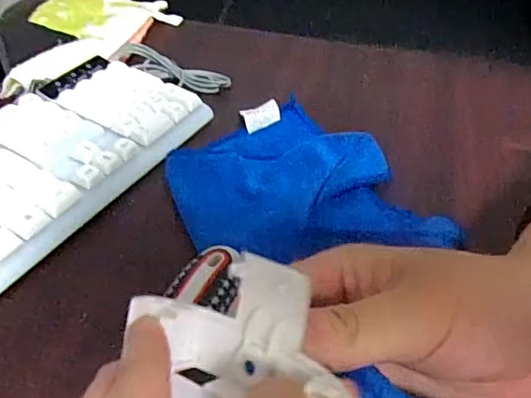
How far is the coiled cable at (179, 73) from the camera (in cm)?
51.7
